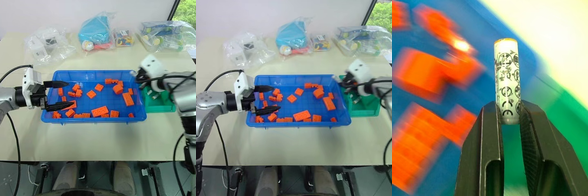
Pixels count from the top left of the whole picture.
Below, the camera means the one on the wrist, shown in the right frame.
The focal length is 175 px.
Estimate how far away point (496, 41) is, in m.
0.10
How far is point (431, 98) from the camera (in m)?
0.15
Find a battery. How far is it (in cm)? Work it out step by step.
Location: (506, 81)
Endpoints: (506, 38), (508, 124)
Size in pixels = √((508 − 506)² + (124 − 38)²) = 86 px
Real size ≈ 4.9 cm
Depth = focal length × real size ÷ size in pixels = 175 × 4.9 ÷ 86 = 10.0 cm
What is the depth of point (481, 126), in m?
0.07
